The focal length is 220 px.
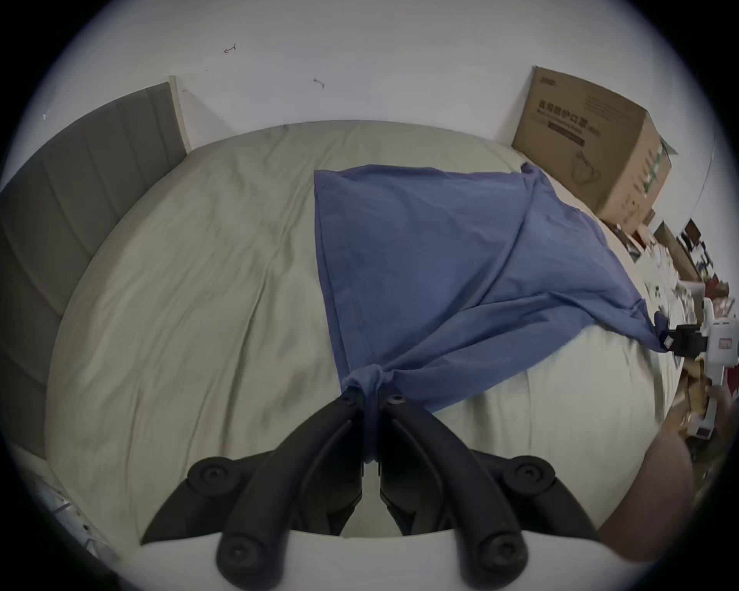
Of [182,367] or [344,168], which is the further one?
[344,168]

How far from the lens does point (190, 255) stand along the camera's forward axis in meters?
0.208

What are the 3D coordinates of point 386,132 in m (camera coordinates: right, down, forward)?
(0.050, -0.498, 0.549)

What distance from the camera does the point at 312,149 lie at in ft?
1.363

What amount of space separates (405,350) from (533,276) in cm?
18.6

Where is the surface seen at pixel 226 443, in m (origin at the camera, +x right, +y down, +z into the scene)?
(-0.101, 0.104, 0.110)

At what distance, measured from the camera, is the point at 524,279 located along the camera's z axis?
208 millimetres

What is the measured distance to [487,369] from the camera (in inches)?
5.80

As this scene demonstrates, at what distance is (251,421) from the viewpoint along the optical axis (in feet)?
0.401

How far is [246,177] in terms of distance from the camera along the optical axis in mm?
331

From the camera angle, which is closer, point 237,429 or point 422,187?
point 237,429

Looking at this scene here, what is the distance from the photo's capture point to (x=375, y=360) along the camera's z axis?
0.499 ft

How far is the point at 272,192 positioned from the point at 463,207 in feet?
0.919

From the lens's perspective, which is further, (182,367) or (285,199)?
(285,199)

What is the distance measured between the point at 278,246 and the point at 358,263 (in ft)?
0.295

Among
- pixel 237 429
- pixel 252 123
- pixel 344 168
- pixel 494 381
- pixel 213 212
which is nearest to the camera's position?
pixel 237 429

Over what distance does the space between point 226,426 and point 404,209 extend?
289 millimetres

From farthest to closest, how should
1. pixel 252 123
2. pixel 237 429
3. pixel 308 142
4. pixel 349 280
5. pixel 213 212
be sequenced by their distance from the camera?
pixel 252 123 → pixel 308 142 → pixel 213 212 → pixel 349 280 → pixel 237 429

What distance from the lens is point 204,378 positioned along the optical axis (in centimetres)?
13.4

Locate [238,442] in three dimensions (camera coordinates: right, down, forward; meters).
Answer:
(-0.091, 0.102, 0.112)

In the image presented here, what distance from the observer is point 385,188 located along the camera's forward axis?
28.9 cm

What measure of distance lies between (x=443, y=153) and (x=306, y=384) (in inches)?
22.77

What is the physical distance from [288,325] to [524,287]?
0.241m
